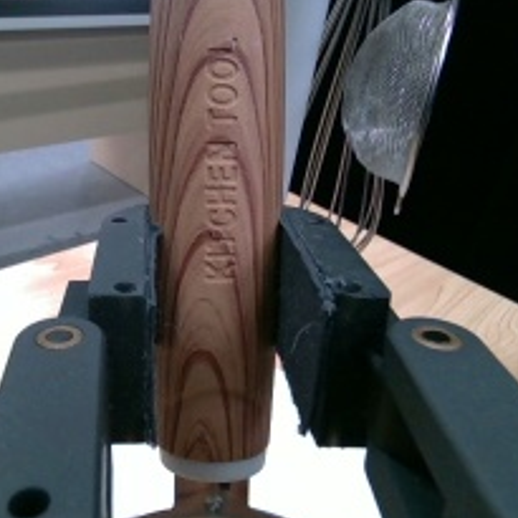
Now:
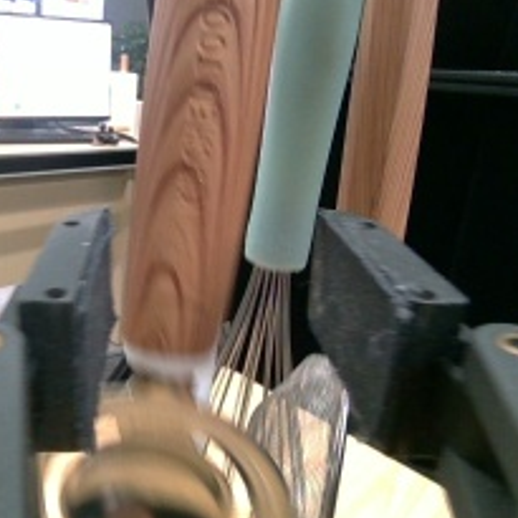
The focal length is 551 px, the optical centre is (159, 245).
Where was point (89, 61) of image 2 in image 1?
out of view
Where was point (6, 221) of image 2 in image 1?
[59, 76]
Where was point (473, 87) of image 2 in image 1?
out of view
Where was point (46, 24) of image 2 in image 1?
out of view
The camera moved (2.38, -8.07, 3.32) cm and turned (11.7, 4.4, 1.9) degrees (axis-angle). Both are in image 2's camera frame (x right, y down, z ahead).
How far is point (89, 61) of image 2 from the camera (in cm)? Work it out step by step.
Match in image 1: out of view, so can't triangulate
Depth by eye ≈ 201.2 cm
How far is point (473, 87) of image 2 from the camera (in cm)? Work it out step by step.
Match in image 1: out of view, so can't triangulate
Depth by eye ≈ 99.1 cm
